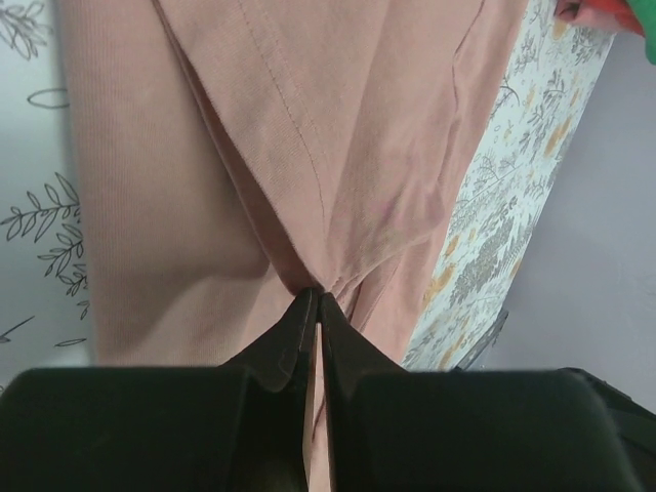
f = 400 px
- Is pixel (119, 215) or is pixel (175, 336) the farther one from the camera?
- Pixel (175, 336)
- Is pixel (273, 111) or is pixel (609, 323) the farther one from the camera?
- Pixel (609, 323)
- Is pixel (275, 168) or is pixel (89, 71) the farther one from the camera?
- Pixel (275, 168)
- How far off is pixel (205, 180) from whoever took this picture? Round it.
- Approx. 5 in
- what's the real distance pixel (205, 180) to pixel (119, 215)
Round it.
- Approx. 1 in
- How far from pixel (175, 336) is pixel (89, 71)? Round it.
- Approx. 4 in
